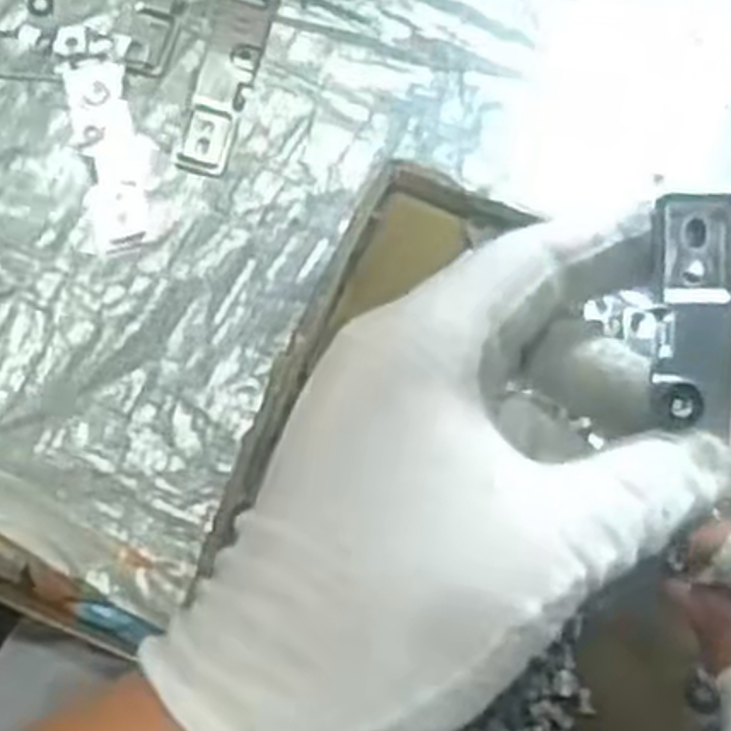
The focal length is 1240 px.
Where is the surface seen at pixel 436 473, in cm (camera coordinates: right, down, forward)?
(1.4, 2.1, 24.9)

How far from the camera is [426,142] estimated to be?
45.8 cm

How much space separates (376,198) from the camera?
1.251 feet

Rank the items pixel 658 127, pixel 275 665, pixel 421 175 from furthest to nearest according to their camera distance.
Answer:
pixel 658 127
pixel 421 175
pixel 275 665

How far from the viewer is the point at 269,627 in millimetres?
246

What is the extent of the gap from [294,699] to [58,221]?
0.856ft

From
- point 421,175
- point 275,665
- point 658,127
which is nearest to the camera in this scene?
point 275,665

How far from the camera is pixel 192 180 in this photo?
1.503 ft

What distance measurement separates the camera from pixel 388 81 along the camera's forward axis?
46.6cm

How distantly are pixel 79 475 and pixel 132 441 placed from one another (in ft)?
0.07

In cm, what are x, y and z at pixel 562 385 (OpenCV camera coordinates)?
(4.6, 0.4, 29.3)

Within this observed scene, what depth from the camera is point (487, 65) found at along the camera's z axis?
464 millimetres

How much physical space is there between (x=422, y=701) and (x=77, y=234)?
264mm

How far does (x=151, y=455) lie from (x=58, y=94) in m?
0.14

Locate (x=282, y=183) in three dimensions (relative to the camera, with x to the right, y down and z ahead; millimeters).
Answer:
(-31, -68, 459)

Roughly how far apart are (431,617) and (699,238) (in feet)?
0.36

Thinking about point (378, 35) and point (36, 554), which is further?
point (378, 35)

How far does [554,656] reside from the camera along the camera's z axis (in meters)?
0.35

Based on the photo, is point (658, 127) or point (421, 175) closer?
point (421, 175)

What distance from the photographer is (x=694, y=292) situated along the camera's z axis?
28.4cm

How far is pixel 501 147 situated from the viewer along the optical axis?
17.93 inches

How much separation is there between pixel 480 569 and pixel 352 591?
0.082 ft

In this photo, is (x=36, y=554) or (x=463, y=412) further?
(x=36, y=554)
